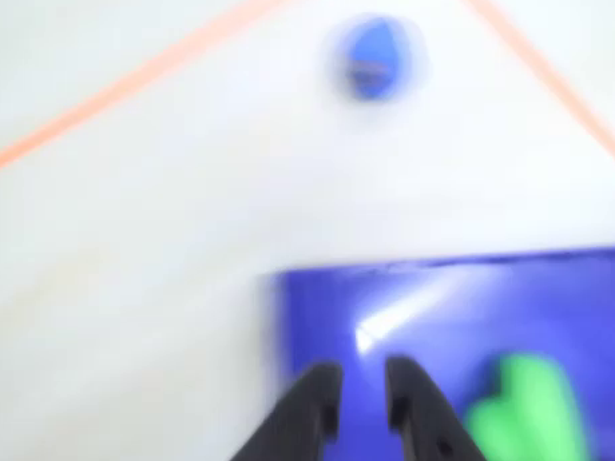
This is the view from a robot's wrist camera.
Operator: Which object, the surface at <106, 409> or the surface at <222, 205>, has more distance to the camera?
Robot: surface at <222, 205>
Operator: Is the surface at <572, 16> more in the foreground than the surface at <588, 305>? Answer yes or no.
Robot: no
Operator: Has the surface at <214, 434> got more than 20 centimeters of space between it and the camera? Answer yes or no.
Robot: yes
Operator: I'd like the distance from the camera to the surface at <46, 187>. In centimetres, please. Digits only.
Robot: 32
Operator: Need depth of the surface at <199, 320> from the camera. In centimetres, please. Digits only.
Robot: 28
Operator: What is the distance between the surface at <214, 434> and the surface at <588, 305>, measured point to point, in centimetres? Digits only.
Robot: 23
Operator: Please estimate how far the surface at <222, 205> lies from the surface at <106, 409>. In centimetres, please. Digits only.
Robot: 14
